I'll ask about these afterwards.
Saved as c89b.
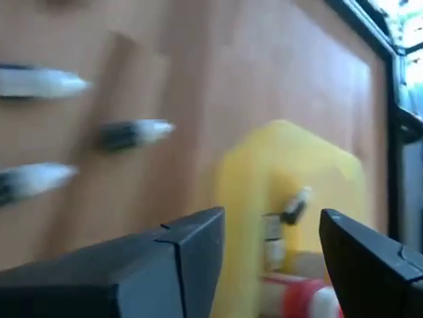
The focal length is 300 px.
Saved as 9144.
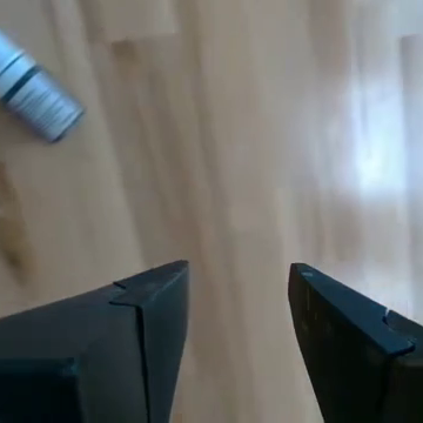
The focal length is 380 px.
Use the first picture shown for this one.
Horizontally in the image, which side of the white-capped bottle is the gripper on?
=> right
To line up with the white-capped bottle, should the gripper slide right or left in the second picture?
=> left
